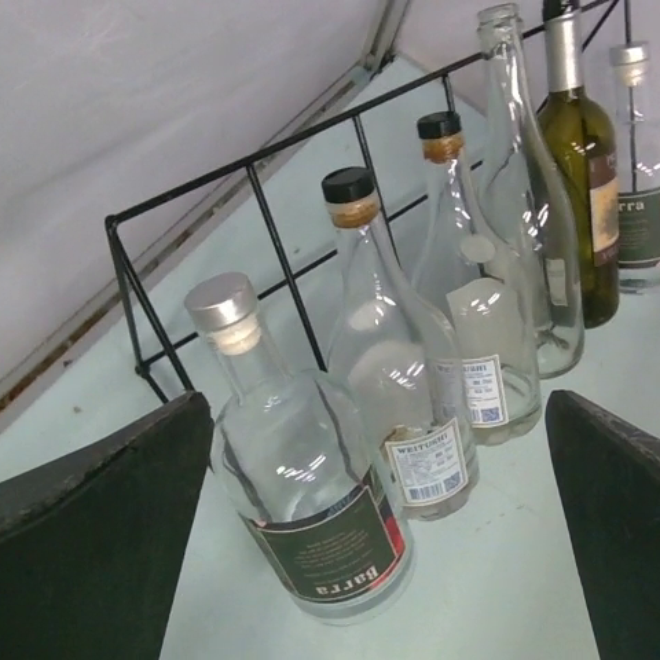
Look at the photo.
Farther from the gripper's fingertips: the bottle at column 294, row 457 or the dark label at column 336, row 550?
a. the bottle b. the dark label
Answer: b.
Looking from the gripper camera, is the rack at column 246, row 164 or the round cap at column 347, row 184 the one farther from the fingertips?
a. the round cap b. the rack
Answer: b.
